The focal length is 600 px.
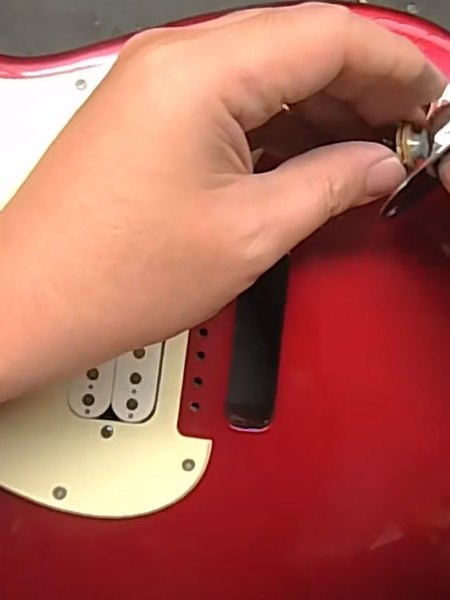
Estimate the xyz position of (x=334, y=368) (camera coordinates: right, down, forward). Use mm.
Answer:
(48, 29, 269)

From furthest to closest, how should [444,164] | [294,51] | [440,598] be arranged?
[440,598] > [444,164] > [294,51]

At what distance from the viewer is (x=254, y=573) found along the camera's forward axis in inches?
10.73

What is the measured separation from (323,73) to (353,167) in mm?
43

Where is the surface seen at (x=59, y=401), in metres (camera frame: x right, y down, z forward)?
(-0.068, 0.041, 0.258)

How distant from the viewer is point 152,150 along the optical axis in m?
0.152

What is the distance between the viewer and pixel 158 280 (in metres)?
0.168

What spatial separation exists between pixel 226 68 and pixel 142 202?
0.042 metres

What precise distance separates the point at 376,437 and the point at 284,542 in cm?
5.9

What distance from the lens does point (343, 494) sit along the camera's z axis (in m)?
0.277

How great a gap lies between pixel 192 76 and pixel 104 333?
78 mm

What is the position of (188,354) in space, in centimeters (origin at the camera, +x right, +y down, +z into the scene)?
(-1.5, 2.2, 26.1)

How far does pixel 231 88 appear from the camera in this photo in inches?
5.96

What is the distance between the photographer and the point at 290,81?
157 millimetres

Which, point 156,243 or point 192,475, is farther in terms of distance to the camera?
point 192,475

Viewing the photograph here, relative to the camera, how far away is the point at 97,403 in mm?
258

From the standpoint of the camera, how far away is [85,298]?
0.554ft

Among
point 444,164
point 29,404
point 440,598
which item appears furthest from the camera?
point 440,598

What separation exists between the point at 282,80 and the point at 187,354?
13.7 centimetres

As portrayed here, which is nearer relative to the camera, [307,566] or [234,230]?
[234,230]

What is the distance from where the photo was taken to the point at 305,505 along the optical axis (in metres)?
0.276

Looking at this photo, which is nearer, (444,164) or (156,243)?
(156,243)

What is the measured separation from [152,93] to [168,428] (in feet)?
0.504
